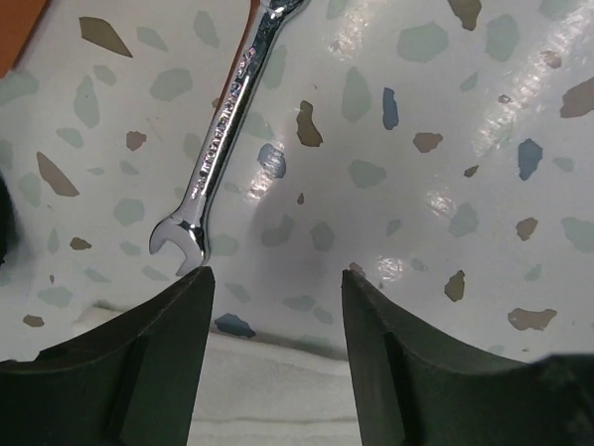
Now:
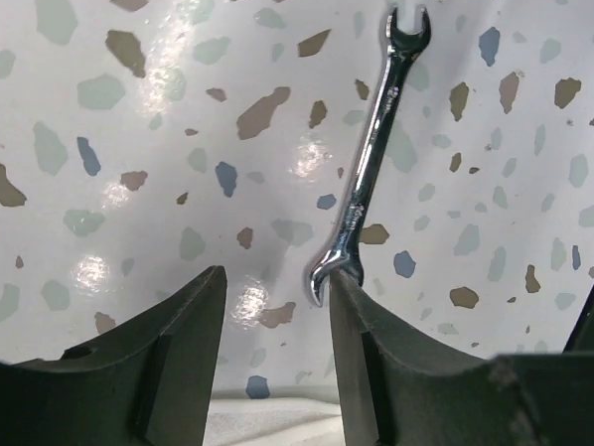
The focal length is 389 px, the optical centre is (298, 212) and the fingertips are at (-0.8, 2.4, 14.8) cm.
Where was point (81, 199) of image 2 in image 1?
[371, 151]
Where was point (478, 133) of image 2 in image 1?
out of view
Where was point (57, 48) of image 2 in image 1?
out of view
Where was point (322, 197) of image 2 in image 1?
out of view
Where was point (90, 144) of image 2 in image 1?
[395, 97]
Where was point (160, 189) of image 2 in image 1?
[451, 156]
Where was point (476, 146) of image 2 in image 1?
out of view
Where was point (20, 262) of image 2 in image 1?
[301, 199]
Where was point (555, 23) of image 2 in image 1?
out of view
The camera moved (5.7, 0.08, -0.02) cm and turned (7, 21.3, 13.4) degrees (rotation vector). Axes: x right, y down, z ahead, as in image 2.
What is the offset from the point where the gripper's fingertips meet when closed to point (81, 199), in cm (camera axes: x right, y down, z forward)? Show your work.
Match in image 1: (371, 151)
Lens distortion: small
With the camera's turn undone = (371, 151) rotated by (-7, -21.3, -13.4) degrees = (215, 201)
Shift in x = 215 - 81 = 134 px
Pixels from centre = 215 - 298 = -83 px
Depth = (focal length * move right - pixels from centre * move ahead) / shift = (389 * 5.7 - (-83) * (-0.02)) / 134 = (2217.3 - 1.66) / 134 = 2215.64 / 134 = 16.5 cm
Right of the camera = (x - centre x) * depth / focal length = (81 - 298) * 16.5 / 389 = -9.2 cm
Down from the camera = (y - centre y) * depth / focal length = (199 - 212) * 16.5 / 389 = -0.6 cm
From the fingertips = (right, down, depth) - fingertips = (-9.2, -0.6, 16.5) - (-0.8, 2.4, 14.8) = (-8.4, -3.0, 1.7) cm
If I closed now, would that point be between the fingertips? no
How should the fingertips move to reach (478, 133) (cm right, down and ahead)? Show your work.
Match in image 1: out of view, so can't triangulate
Depth ≈ 20.4 cm
Right of the camera = (x - centre x) * depth / focal length = (478 - 298) * 20.4 / 389 = 9.4 cm
Down from the camera = (y - centre y) * depth / focal length = (133 - 212) * 20.4 / 389 = -4.1 cm
From the fingertips = (right, down, depth) - fingertips = (9.4, -4.1, 20.4) - (-0.8, 2.4, 14.8) = (10.2, -6.5, 5.6) cm
If I closed now, would that point be between the fingertips? no
